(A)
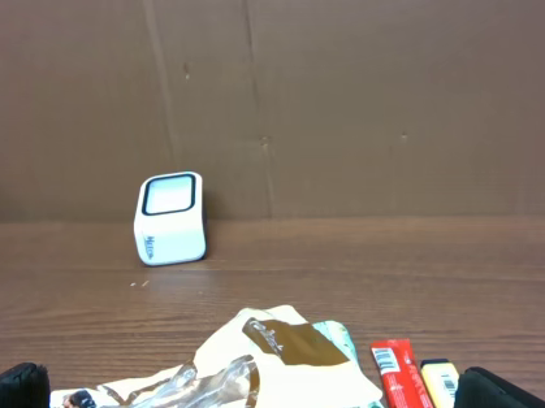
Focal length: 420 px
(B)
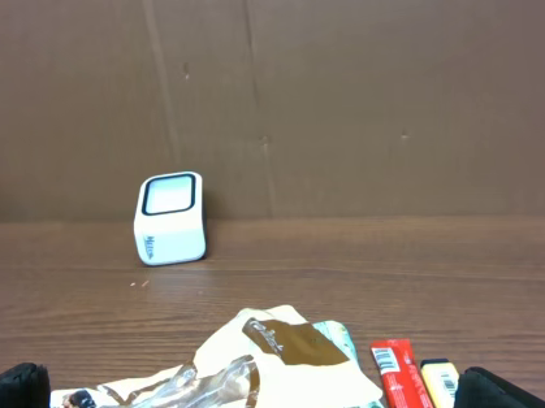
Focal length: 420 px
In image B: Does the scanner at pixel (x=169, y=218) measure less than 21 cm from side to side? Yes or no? yes
